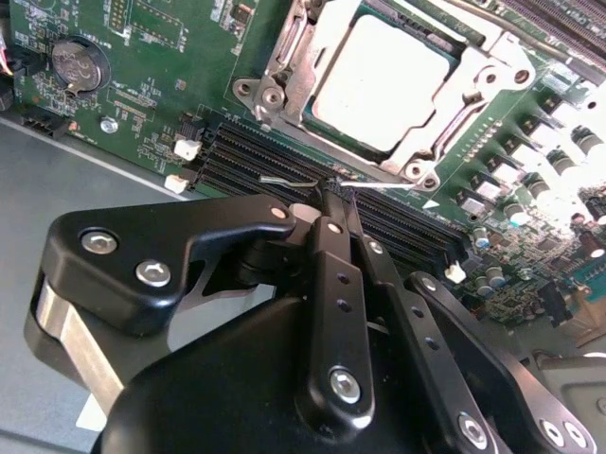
* **depth of the point at column 372, row 437:** 64 mm
* **distance camera to the point at column 324, row 26:** 132 mm
* **the point at column 197, row 76 depth (from camera):** 157 mm
* **real distance the point at column 403, row 113 to the point at column 562, row 63:** 60 mm
